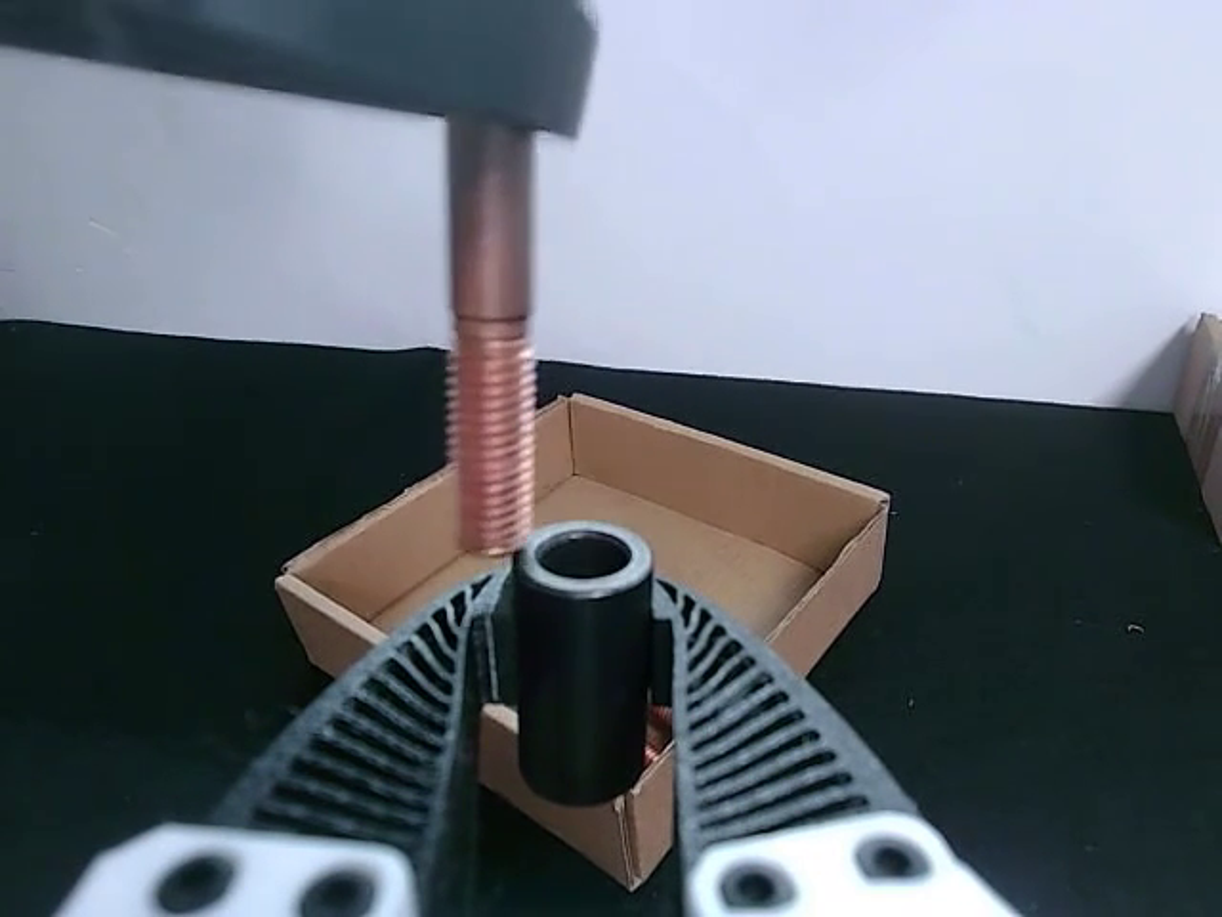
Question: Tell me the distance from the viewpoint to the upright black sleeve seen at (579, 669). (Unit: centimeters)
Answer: 11.5

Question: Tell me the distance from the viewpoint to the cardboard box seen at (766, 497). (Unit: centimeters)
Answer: 38.9

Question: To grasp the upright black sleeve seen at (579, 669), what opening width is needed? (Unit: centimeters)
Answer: 1.9

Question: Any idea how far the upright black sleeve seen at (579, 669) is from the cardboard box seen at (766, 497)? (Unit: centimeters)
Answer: 28.2

